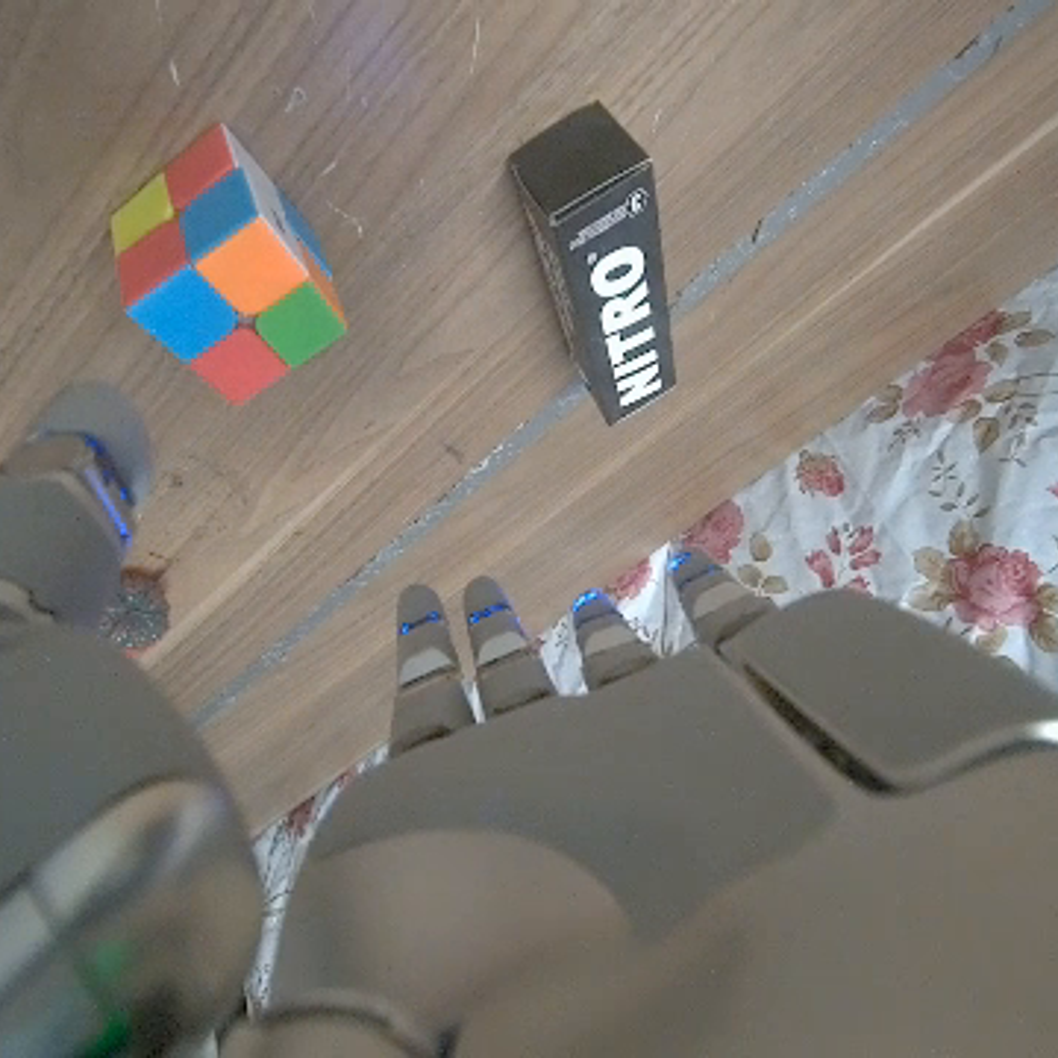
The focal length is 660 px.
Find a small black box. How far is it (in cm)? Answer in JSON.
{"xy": [598, 263], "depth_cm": 26.0}
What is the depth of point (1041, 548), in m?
0.446
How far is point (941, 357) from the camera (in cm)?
52.6
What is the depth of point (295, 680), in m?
0.532
